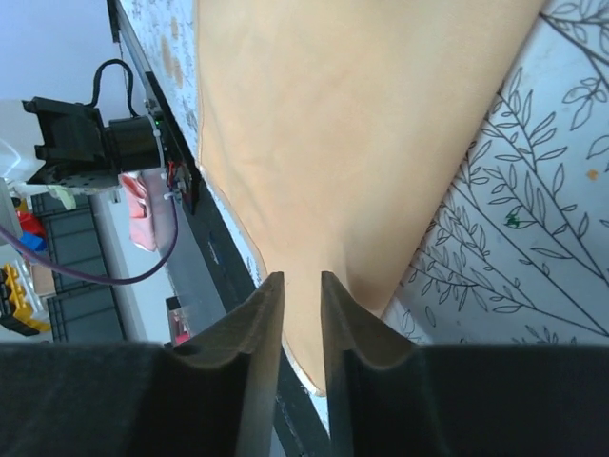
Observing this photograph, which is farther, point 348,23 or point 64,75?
point 64,75

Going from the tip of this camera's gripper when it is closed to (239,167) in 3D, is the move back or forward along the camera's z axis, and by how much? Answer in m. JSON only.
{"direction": "forward", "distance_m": 0.114}

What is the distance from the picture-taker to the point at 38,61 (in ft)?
1.970

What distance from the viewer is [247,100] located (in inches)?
8.75

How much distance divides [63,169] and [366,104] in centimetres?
36.2

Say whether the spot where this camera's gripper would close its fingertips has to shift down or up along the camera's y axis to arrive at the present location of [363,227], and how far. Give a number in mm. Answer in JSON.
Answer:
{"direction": "up", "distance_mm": 21}

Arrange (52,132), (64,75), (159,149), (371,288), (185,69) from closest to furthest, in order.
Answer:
(371,288) < (185,69) < (52,132) < (159,149) < (64,75)

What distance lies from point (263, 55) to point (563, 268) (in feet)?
0.549

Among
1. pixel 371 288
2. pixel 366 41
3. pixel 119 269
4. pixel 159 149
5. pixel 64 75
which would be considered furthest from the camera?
pixel 119 269

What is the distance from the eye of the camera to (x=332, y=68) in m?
0.145

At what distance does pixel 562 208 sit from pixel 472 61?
0.140 feet

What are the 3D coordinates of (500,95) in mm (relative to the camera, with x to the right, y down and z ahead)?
(49, -34, 92)

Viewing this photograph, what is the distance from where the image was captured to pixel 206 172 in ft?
1.095

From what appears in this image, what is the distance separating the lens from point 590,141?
7.8 centimetres

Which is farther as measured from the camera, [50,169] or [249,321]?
[50,169]

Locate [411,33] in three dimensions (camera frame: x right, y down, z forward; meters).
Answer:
(0.032, -0.059, 0.110)

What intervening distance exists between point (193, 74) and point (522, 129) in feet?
0.928

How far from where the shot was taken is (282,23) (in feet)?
0.556

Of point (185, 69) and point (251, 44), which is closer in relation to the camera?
point (251, 44)

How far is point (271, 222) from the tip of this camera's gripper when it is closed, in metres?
0.093

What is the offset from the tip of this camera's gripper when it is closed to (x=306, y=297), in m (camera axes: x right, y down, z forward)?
(0.003, 0.018, 0.068)

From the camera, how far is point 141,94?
56.3cm

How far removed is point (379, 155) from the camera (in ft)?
0.441

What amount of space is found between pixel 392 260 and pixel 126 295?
96.61 inches

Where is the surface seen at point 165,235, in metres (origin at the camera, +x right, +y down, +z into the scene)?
(-0.276, 0.006, 0.737)

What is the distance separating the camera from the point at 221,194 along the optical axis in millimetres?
315

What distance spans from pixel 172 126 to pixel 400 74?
365mm
